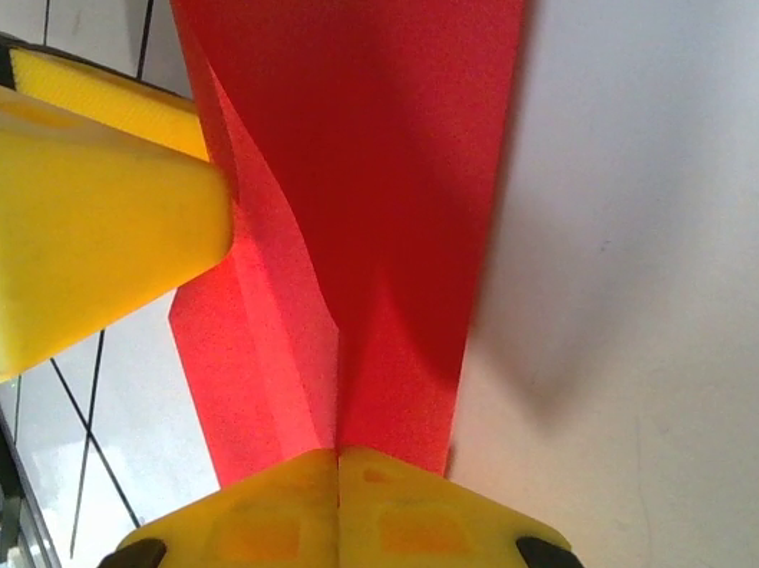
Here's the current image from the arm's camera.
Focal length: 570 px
The gripper-frame move from the fingertips to the red paper located at (350, 56) is 2 millimeters right, 62 millimeters up and 34 millimeters forward.
